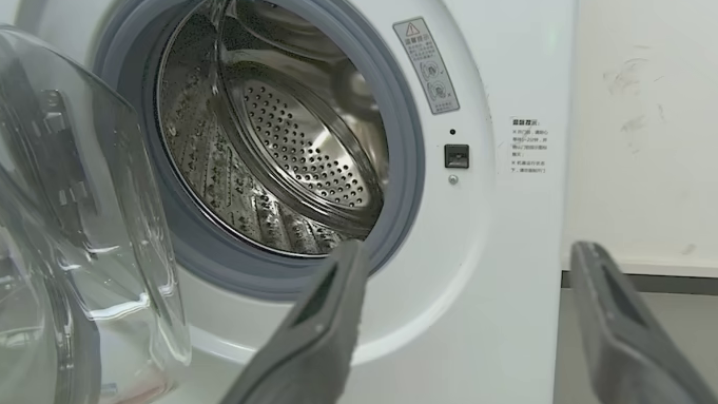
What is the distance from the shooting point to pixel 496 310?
49.1 cm

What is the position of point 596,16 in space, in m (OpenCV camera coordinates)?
(0.421, -0.337, 0.887)

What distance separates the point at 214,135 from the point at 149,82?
0.29 m

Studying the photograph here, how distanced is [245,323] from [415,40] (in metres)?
0.37

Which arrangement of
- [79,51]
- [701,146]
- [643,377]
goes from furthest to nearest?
[701,146] > [79,51] > [643,377]

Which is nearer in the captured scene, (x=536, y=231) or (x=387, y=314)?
(x=536, y=231)

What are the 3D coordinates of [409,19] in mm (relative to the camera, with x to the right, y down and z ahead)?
(42, -151, 436)

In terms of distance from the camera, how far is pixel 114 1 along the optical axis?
522 millimetres

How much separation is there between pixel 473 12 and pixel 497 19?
19 mm

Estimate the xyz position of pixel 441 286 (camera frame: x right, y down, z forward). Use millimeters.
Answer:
(82, 84, 517)

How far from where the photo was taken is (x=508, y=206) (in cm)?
44.7

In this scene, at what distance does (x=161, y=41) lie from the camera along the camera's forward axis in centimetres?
57.1

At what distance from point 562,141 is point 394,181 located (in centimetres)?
15.9

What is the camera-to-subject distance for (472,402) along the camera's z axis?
54.3cm

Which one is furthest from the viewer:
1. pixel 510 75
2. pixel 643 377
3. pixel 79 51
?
pixel 79 51

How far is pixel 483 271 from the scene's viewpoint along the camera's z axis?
0.48 m

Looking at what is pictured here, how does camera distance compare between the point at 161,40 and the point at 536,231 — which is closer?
the point at 536,231

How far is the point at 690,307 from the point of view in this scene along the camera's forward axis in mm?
962

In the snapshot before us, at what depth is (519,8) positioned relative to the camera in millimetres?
387

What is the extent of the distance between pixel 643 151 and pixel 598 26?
25.4 centimetres

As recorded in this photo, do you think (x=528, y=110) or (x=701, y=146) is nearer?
(x=528, y=110)

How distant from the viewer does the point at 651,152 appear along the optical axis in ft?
3.07

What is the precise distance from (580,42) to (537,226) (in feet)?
2.03
